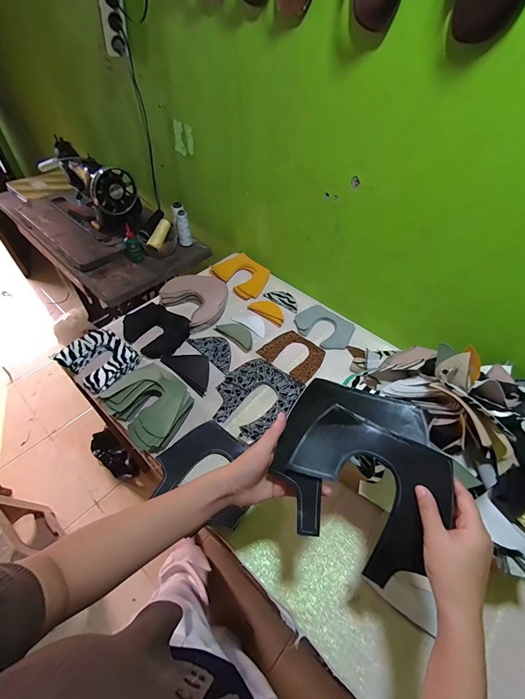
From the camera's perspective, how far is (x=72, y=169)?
1.014 metres

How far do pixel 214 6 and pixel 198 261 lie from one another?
1.934ft

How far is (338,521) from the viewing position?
55.3cm

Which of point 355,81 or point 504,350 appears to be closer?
point 355,81

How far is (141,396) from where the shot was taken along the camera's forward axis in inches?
26.30

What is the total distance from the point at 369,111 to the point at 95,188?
74.1cm

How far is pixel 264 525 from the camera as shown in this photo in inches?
21.87

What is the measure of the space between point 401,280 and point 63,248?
40.33 inches

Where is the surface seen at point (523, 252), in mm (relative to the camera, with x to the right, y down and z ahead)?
(443, -165, 534)

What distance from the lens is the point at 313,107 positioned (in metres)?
0.620

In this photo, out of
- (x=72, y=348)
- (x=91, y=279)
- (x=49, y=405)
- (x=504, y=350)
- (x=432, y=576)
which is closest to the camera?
(x=432, y=576)

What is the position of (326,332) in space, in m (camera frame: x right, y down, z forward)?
(0.169, -0.045, 0.823)

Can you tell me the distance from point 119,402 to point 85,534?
0.340 metres

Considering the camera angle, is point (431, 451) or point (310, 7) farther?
point (310, 7)

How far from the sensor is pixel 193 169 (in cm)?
96.7

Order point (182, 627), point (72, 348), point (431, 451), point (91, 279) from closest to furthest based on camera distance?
1. point (431, 451)
2. point (182, 627)
3. point (72, 348)
4. point (91, 279)

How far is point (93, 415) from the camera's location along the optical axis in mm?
1426

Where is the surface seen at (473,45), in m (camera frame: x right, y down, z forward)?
(0.288, -0.416, 0.429)

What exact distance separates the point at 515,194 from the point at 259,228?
59.4cm

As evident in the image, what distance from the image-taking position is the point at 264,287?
93.5 centimetres

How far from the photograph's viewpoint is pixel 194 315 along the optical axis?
2.710ft

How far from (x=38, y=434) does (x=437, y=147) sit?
1668mm

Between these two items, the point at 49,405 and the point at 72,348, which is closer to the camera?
the point at 72,348
